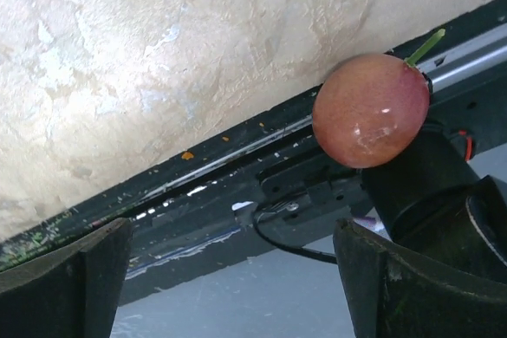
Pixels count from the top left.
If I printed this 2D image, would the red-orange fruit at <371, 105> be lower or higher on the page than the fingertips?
higher
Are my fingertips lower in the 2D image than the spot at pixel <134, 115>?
yes
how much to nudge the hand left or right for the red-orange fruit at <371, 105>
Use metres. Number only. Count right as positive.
0.069
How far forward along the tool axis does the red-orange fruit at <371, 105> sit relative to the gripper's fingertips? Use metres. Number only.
0.058
